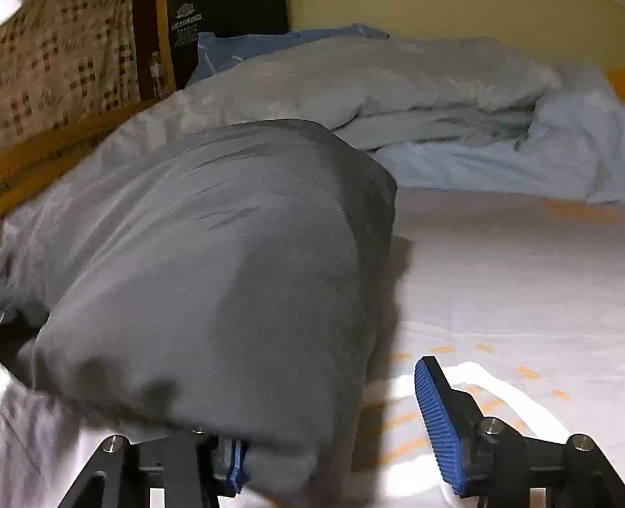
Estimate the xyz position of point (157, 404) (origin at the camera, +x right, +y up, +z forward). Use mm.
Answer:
(-52, -47, 87)

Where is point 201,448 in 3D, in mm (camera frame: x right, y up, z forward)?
(-31, -50, 70)

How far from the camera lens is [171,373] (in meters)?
0.089

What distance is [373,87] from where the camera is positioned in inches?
21.33

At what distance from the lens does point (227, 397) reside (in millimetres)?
84

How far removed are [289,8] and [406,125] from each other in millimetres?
762

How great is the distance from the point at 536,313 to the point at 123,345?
0.243 meters

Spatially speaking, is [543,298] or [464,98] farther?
[464,98]

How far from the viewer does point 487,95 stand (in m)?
0.523

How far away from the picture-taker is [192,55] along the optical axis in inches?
40.00

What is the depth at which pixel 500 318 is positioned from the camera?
0.190 m

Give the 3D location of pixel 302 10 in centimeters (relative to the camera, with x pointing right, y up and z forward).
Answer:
(-6.1, 83.6, 87.1)

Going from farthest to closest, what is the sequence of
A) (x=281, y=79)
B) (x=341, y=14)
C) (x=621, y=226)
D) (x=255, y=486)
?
(x=341, y=14), (x=281, y=79), (x=621, y=226), (x=255, y=486)

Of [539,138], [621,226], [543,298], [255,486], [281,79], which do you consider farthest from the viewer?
[281,79]

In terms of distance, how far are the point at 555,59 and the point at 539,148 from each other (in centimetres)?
66.5

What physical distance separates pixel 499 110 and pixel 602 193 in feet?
0.963

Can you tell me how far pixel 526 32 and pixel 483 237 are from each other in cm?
89.1

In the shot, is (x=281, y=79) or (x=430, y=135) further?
(x=281, y=79)

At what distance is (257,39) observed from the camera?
0.911 meters

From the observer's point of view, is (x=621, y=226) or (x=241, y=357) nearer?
(x=241, y=357)

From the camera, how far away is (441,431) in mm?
77

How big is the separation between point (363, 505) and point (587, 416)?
0.417 feet

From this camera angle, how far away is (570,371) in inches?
5.31
